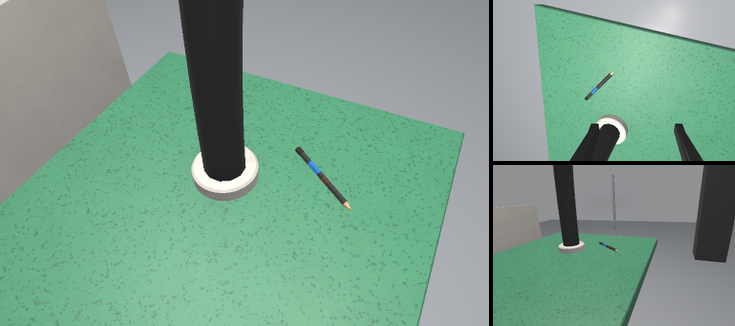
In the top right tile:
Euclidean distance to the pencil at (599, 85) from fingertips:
32.2 cm
